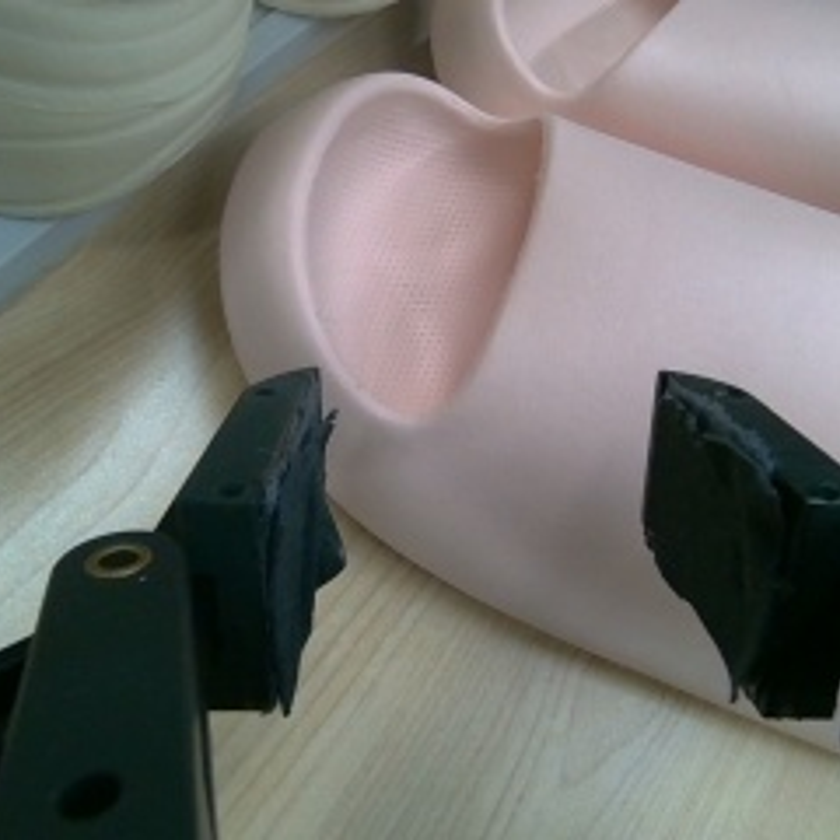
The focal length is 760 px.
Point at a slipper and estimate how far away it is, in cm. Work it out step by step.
Pixel: (481, 260)
Endpoints: (553, 630), (709, 173)
Size in the image = sqrt((709 - 553)^2 + (630 - 173)^2) = 483 px
Physical size: about 10.7 cm
Distance from the camera = focal length * physical size / size in the image = 760 * 10.7 / 483 = 16.8 cm
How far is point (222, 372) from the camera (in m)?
0.178
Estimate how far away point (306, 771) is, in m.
0.155
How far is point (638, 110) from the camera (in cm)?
19.0
